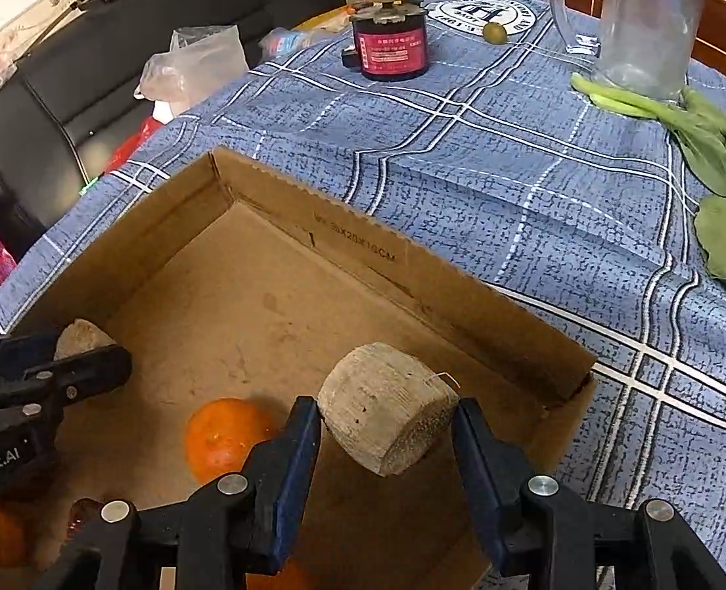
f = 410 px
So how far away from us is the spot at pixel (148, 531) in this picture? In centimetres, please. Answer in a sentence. From the viewpoint of this photo, the spot at pixel (148, 531) is 6.3 centimetres away.
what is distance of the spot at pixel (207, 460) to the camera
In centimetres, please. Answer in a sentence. Relative to the camera, the spot at pixel (207, 460) sits at a depth of 11.5 centimetres.
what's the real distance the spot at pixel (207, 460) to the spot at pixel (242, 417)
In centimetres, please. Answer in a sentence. The distance of the spot at pixel (207, 460) from the spot at pixel (242, 417) is about 1.9 centimetres.
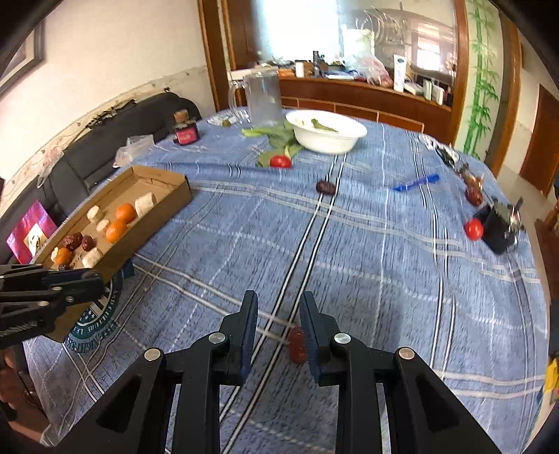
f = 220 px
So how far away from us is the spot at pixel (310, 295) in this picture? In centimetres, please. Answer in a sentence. From the viewpoint of this photo, the spot at pixel (310, 295) is 11.4 centimetres away.
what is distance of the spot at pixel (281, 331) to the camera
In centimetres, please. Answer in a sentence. Relative to the camera, the spot at pixel (281, 331) sits at a depth of 16.6 centimetres.
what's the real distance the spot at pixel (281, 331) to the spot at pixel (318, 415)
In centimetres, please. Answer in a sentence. The distance of the spot at pixel (281, 331) from the spot at pixel (318, 415) is about 7.7 centimetres.
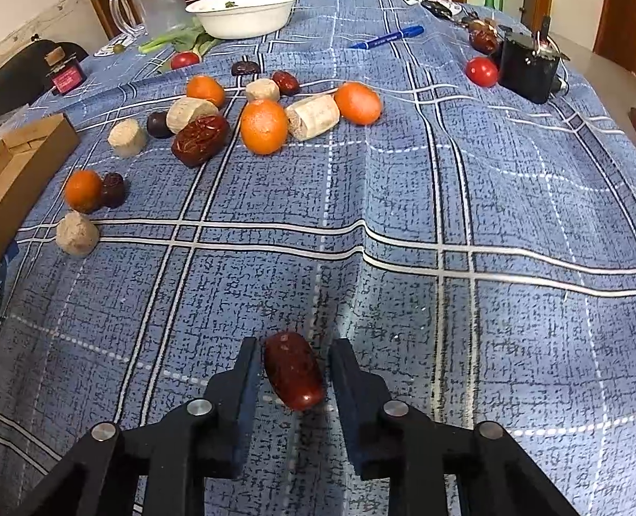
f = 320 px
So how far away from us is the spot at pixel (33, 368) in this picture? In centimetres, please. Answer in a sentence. From the viewpoint of this photo, the spot at pixel (33, 368) is 13.1 centimetres away.
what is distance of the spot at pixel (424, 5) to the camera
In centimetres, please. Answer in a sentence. Relative to the camera, the spot at pixel (424, 5) sits at a depth of 36.8 centimetres.
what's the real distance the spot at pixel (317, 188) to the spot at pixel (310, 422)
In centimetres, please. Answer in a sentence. The distance of the spot at pixel (317, 188) from the spot at pixel (310, 422) is about 12.6 centimetres.
